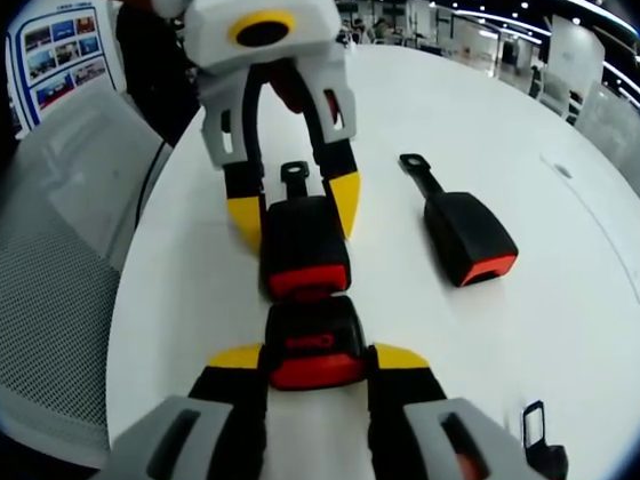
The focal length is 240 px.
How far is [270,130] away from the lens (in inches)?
12.11

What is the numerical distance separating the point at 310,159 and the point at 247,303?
166 millimetres

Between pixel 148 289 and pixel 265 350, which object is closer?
pixel 265 350

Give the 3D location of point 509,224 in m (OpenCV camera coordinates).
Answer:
(0.175, -0.014, 0.172)

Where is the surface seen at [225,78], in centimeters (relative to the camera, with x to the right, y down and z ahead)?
(-5.4, -9.4, 11.0)

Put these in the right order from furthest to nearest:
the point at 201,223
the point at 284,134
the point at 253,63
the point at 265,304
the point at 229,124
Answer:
the point at 284,134, the point at 201,223, the point at 265,304, the point at 229,124, the point at 253,63

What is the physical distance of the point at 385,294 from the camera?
14.6 cm

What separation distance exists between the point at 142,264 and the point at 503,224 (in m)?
0.33

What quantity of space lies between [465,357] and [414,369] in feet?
0.21

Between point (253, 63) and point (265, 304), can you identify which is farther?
point (265, 304)

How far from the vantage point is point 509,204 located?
0.617ft

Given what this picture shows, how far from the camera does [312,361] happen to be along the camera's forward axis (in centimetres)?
10.2

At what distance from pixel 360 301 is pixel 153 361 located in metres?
0.15

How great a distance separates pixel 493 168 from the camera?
227mm

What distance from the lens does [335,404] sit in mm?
107

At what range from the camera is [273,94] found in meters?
0.44

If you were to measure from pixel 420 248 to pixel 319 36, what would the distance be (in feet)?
0.49

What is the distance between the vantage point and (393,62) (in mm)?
676

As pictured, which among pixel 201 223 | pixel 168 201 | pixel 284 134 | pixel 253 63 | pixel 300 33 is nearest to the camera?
pixel 300 33

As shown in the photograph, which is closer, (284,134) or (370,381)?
(370,381)

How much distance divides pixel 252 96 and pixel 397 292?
0.507 ft

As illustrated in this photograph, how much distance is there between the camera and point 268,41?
80mm

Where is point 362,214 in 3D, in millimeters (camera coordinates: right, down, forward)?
(34, -21, 191)
